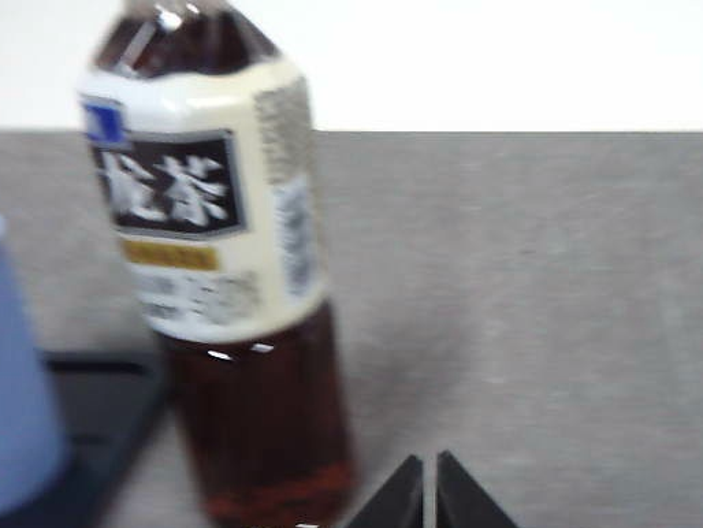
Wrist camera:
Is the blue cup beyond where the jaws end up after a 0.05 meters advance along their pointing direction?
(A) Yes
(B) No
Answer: A
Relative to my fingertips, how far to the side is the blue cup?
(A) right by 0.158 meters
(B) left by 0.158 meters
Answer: B
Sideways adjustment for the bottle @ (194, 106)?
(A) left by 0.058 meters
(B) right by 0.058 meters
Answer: A
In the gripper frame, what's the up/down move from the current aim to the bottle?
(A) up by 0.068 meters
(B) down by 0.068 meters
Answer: A
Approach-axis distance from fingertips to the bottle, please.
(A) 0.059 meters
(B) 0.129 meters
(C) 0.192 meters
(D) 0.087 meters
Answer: A
